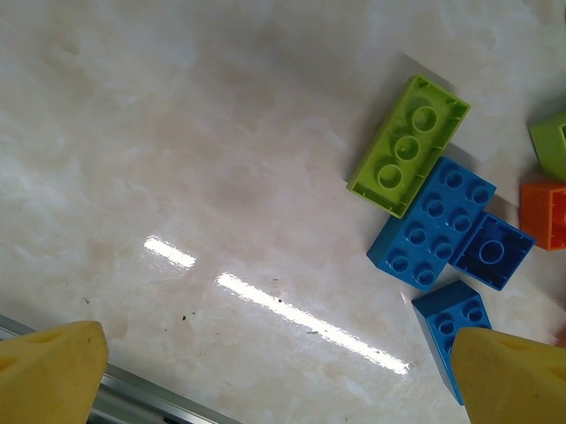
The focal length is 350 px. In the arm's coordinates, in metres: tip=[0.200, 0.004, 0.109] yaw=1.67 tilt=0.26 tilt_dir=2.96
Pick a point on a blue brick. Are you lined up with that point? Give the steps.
Blue brick: at (413, 246)
Spot straight below the gripper: (266, 240)
Offset right in the picture: about 0.074 m
Offset up in the picture: about 0.002 m
Picture right, in the arm's axes = (cos(yaw), sin(yaw)) = (cos(1.67), sin(1.67)) = (-0.099, 0.995)
Picture up, in the arm's axes = (-sin(yaw), cos(yaw)) = (-0.995, -0.099)
Move = offset right * picture right + offset up * picture up = 0.074 * (-0.099, 0.995) + 0.002 * (-0.995, -0.099) = (-0.009, 0.073) m
Goal = tip + move = (0.200, 0.004) + (-0.009, 0.073) = (0.191, 0.077) m
Length of the move = sqrt((-0.009)^2 + 0.073^2) = 0.074 m
Lined up (within 0.02 m)? 0.074 >= 0.02, so no
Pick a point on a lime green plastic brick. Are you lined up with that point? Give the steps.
Lime green plastic brick: at (425, 118)
Spot straight below the gripper: (266, 240)
Offset right in the picture: about 0.078 m
Offset up in the picture: about 0.065 m
Picture right, in the arm's axes = (cos(yaw), sin(yaw)) = (cos(1.67), sin(1.67)) = (-0.099, 0.995)
Picture up, in the arm's axes = (-sin(yaw), cos(yaw)) = (-0.995, -0.099)
Move = offset right * picture right + offset up * picture up = 0.078 * (-0.099, 0.995) + 0.065 * (-0.995, -0.099) = (-0.072, 0.071) m
Goal = tip + move = (0.200, 0.004) + (-0.072, 0.071) = (0.128, 0.075) m
Length of the move = sqrt((-0.072)^2 + 0.071^2) = 0.101 m
Lined up (within 0.02 m)? 0.101 >= 0.02, so no
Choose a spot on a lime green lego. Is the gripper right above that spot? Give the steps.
Lime green lego: at (549, 132)
Spot straight below the gripper: (266, 240)
Offset right in the picture: about 0.138 m
Offset up in the picture: about 0.059 m
Picture right, in the arm's axes = (cos(yaw), sin(yaw)) = (cos(1.67), sin(1.67)) = (-0.099, 0.995)
Picture up, in the arm's axes = (-sin(yaw), cos(yaw)) = (-0.995, -0.099)
Move = offset right * picture right + offset up * picture up = 0.138 * (-0.099, 0.995) + 0.059 * (-0.995, -0.099) = (-0.072, 0.131) m
Goal = tip + move = (0.200, 0.004) + (-0.072, 0.131) = (0.128, 0.135) m
Length of the move = sqrt((-0.072)^2 + 0.131^2) = 0.149 m
Lined up (within 0.02 m)? 0.149 >= 0.02, so no
